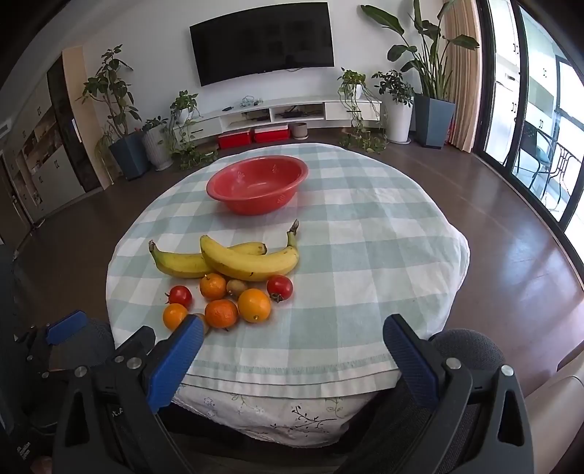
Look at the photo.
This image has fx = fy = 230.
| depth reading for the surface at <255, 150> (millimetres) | 661 |
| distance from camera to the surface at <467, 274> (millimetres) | 816 |
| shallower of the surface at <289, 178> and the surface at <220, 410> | surface at <220, 410> |
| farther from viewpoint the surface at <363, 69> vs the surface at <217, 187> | surface at <363, 69> |
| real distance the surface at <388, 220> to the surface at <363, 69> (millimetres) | 2206 |
